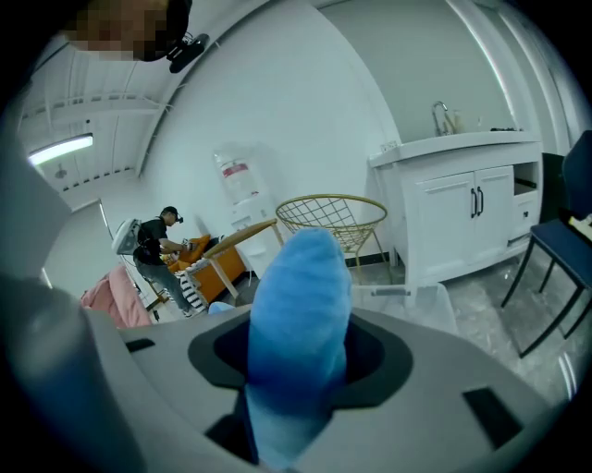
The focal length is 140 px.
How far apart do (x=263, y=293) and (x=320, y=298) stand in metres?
0.037

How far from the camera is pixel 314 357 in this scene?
6.5 cm

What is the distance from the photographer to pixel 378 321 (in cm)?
7.0

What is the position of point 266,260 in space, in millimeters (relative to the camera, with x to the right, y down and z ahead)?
(-251, 172, 1075)

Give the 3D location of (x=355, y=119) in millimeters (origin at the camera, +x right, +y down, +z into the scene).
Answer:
(370, -780, 703)

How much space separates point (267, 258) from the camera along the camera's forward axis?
3.474 ft

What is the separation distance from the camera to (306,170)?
96.3 centimetres

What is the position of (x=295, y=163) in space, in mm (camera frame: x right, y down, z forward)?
(-24, -566, 968)

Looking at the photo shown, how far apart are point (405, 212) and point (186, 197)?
2.336m

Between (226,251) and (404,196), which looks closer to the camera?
(404,196)

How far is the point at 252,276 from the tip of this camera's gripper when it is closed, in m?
1.710

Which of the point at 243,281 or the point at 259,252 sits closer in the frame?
the point at 259,252

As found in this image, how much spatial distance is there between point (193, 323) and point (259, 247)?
3.346 feet

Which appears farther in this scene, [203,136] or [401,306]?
[203,136]

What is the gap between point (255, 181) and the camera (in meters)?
1.064

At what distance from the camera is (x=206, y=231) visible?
1.702m

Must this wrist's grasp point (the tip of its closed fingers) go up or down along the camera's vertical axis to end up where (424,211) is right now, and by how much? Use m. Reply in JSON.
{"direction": "up", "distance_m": 0.162}

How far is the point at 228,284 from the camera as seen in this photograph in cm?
62.3

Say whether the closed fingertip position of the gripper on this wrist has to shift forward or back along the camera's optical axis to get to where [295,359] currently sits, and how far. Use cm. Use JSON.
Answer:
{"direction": "back", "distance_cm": 4.2}

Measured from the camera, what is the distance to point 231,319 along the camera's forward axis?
7.4 centimetres

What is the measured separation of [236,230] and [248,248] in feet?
0.575

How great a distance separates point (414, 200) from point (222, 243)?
2.758 ft

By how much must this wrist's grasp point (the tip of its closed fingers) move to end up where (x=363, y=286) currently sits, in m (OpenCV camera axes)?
(0.294, 0.156, 0.456)

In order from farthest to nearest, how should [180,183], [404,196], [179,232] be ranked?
[179,232] → [180,183] → [404,196]

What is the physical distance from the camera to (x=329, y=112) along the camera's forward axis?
732mm

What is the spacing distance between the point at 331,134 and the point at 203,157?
136.3 centimetres

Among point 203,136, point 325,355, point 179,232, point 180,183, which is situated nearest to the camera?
point 325,355
